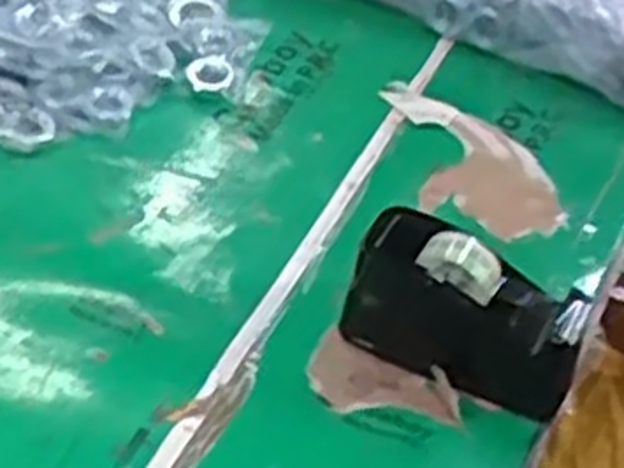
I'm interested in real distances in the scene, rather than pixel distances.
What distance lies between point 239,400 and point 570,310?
16.2 cm

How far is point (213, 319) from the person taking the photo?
587 mm

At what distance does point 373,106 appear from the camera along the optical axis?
2.298ft

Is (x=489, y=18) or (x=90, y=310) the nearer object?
(x=90, y=310)

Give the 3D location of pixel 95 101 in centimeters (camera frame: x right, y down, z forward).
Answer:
(-12.4, -7.6, 68.7)

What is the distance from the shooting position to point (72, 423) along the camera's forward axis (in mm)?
547

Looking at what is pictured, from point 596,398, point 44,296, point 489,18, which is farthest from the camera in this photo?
point 596,398

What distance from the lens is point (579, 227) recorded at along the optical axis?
0.641m

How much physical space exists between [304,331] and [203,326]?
2.06 inches

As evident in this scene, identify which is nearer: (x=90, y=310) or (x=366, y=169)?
(x=90, y=310)

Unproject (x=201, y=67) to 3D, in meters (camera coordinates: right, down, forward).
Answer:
(-0.066, -0.098, 0.710)

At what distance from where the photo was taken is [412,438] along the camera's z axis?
550 millimetres

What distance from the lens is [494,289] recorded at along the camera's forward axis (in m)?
0.536

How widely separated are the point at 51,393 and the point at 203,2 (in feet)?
0.979

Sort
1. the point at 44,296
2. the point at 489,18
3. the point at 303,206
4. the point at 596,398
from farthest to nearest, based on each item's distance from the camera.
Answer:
the point at 596,398, the point at 489,18, the point at 303,206, the point at 44,296

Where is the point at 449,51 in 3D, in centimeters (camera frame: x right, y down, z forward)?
(8.4, -11.1, 72.6)

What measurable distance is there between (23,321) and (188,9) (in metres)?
0.253

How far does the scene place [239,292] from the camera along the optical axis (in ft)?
1.975

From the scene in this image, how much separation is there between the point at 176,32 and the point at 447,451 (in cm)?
32.4

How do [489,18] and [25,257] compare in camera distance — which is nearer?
[25,257]

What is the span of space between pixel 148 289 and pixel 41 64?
16.9 centimetres

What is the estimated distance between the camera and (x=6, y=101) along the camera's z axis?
679 millimetres

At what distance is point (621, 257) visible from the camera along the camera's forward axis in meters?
0.632
